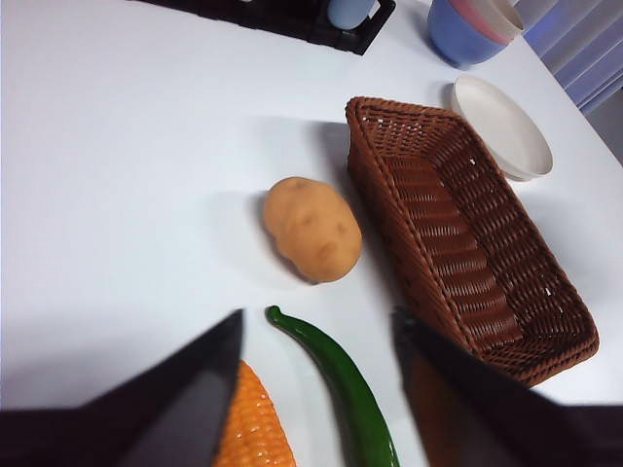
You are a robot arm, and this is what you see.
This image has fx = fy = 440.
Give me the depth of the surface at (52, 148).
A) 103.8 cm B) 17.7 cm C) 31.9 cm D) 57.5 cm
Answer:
C
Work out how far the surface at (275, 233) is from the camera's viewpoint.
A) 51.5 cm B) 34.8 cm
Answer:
B
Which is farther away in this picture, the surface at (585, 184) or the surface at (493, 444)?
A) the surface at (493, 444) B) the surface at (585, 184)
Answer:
B
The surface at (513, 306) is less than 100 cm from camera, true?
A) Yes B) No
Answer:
A
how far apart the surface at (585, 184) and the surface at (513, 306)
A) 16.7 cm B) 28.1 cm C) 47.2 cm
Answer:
C
